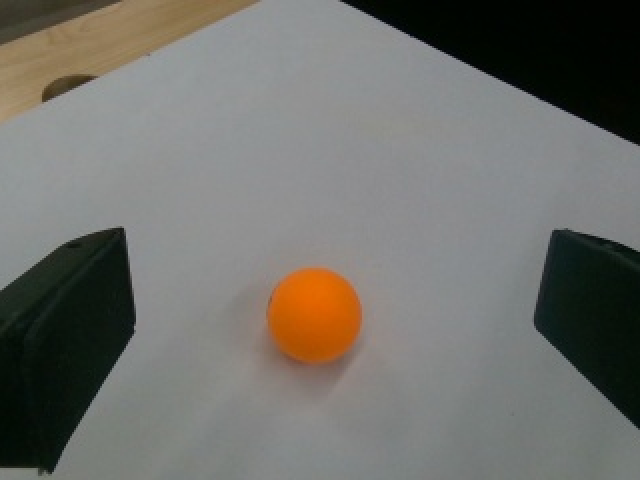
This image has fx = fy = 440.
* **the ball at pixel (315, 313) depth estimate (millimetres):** 172
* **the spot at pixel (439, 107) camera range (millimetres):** 335
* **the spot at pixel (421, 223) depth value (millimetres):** 261
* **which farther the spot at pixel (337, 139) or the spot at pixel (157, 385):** spot at pixel (337, 139)
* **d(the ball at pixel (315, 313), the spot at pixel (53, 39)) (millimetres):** 323
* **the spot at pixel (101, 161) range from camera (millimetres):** 237
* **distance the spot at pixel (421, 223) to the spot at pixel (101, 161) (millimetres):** 188
